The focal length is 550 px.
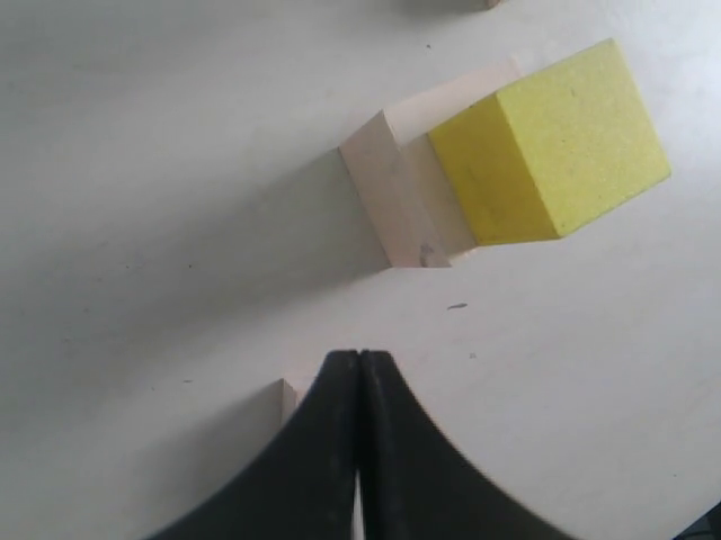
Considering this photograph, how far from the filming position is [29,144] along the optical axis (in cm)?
28.1

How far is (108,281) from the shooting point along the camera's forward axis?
28.9 cm

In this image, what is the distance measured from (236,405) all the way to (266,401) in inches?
0.65

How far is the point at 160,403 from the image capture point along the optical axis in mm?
293

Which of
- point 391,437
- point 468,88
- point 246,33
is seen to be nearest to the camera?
point 391,437

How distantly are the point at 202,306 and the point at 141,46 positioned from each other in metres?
0.143

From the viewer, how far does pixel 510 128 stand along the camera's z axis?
0.203m

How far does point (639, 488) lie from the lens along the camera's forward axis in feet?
1.239

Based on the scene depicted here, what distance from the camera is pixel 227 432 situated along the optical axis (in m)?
0.302

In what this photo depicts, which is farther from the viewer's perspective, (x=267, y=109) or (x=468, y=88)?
(x=267, y=109)

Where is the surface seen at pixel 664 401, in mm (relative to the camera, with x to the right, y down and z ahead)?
(211, 108, 387)

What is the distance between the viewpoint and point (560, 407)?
1.191 feet

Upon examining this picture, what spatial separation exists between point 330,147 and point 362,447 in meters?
0.246

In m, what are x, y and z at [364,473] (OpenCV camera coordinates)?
(0.001, 0.041, 0.099)

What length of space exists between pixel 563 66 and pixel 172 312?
221 millimetres

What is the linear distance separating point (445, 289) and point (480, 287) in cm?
2.4

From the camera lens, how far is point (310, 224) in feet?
1.052

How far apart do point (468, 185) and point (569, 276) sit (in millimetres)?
161

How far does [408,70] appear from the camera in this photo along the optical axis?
1.126 feet

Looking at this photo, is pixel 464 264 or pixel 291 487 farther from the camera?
pixel 464 264

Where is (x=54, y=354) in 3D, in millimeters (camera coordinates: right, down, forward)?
(-152, 55, 280)

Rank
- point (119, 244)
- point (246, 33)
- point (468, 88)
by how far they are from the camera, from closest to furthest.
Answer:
point (468, 88), point (119, 244), point (246, 33)

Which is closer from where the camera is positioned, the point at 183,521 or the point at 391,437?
the point at 183,521
